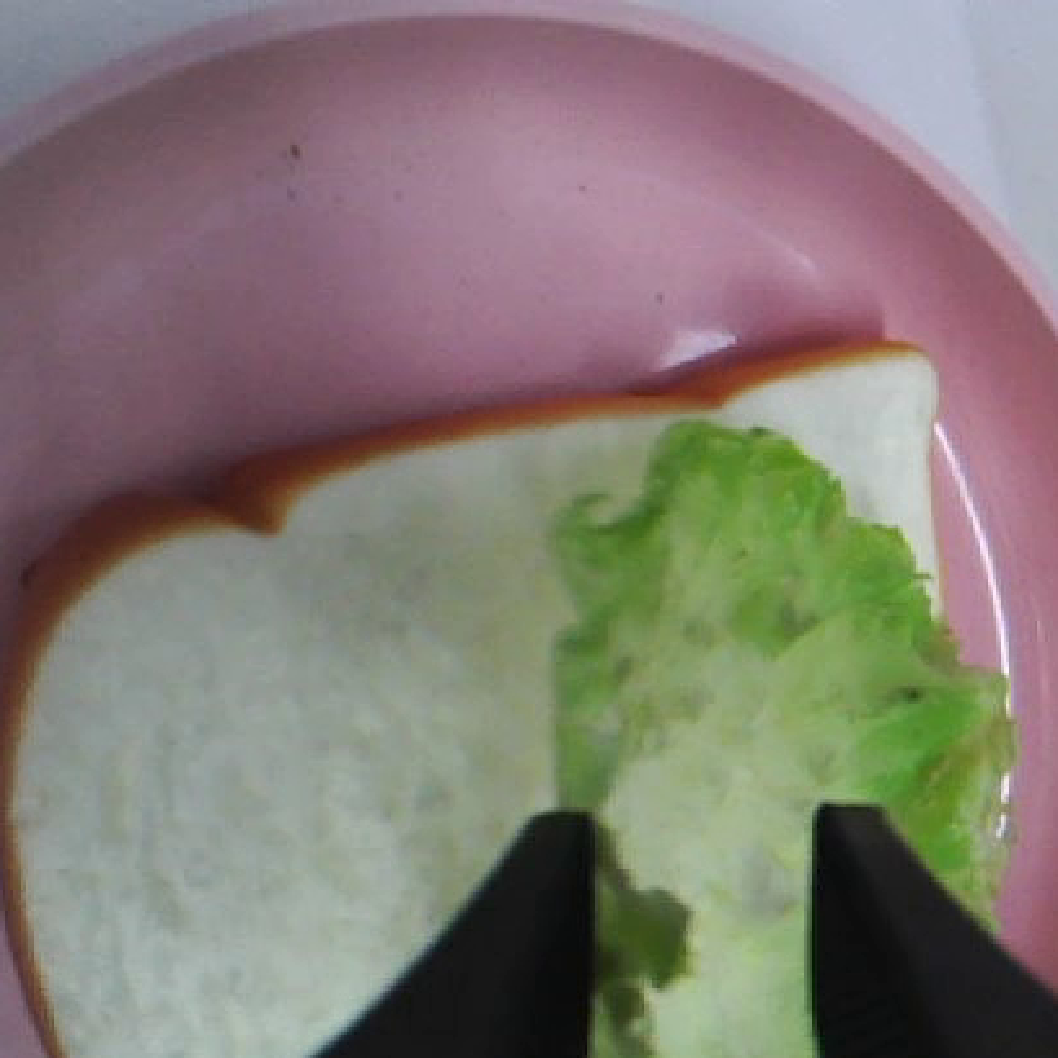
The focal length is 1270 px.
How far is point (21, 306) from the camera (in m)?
0.144
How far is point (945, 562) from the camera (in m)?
0.211
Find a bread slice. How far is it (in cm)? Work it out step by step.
Location: (272, 748)
Endpoints: (13, 926), (738, 368)
Apparent size = sqrt((738 - 13)**2 + (926 - 368)**2) = 915 px
Real size ~ 11.6 cm
Distance from the camera = focal length * real size / apparent size = 1270 * 11.6 / 915 = 16.1 cm
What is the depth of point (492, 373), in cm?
17.9
